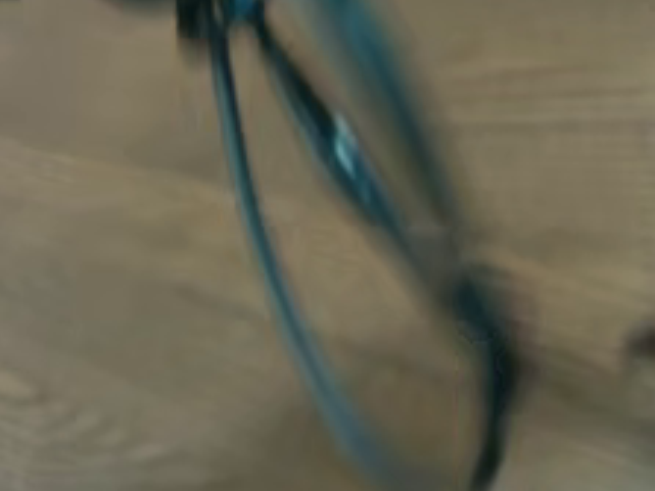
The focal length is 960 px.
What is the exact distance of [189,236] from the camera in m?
0.626

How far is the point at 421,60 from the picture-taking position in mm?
593

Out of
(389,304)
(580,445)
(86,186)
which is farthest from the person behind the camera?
(86,186)

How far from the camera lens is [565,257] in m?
0.465

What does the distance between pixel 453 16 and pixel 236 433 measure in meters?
0.287

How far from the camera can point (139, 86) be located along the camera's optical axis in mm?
746

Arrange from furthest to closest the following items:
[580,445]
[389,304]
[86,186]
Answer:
[86,186], [389,304], [580,445]

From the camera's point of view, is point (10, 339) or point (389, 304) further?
point (10, 339)

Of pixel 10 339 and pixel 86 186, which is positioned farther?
pixel 86 186

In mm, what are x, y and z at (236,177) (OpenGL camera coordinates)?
(-56, 43, -627)

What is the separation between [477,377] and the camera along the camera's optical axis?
0.457 meters

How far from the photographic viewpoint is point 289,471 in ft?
1.611

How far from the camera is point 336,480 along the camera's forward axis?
47.2 centimetres

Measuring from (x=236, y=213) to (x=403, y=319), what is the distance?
159mm

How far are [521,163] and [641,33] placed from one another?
0.098 m

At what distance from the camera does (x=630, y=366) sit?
1.369ft

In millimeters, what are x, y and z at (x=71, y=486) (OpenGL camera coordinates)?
(-147, -141, -570)

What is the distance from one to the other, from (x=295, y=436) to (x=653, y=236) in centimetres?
20.9

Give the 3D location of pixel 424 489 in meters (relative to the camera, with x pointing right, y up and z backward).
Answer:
(0.046, -0.115, -0.443)

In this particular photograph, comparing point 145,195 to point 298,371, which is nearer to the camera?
point 298,371

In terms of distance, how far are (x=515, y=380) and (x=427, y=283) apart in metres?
0.078

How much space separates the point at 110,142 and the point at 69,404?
0.694ft

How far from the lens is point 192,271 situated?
60.6 cm
